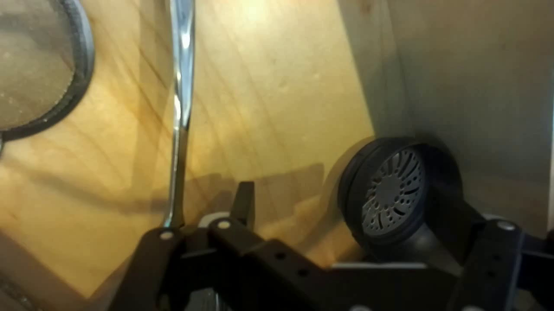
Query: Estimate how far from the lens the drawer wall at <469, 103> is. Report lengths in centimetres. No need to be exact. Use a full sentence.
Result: From the viewpoint of this photo, the drawer wall at <469, 103> is 18 cm away.
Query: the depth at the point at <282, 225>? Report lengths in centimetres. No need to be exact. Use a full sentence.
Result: The depth of the point at <282, 225> is 21 cm.
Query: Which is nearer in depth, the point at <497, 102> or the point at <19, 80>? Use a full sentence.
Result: In this photo, of the point at <497, 102> and the point at <19, 80>, the one closer to the camera is the point at <19, 80>.
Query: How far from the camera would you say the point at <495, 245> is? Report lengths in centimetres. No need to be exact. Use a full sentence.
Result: Measured from the camera, the point at <495, 245> is 10 cm away.
